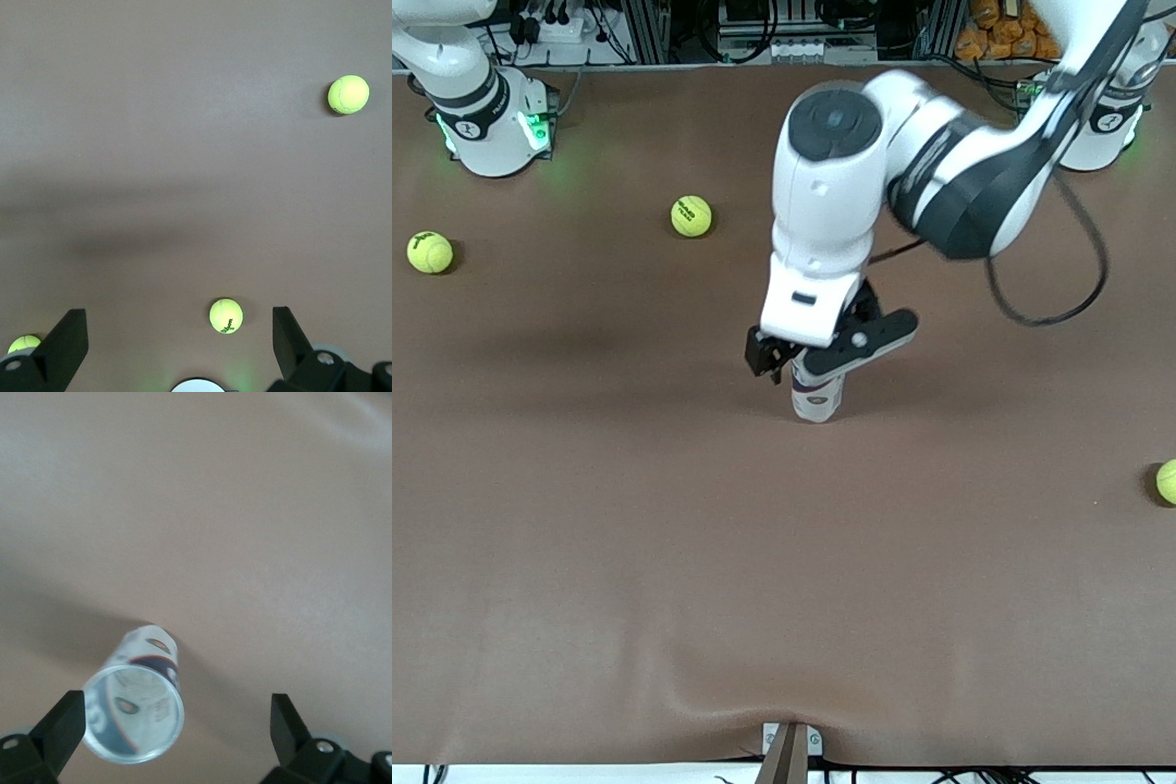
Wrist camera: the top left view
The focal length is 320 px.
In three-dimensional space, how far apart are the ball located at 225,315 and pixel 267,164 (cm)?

Approx. 31.5 cm.

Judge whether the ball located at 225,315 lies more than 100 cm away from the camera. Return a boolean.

False

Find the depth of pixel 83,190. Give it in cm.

Approx. 64.7 cm.

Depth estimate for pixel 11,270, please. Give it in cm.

Approx. 68.9 cm.

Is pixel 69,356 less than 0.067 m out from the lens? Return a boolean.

False

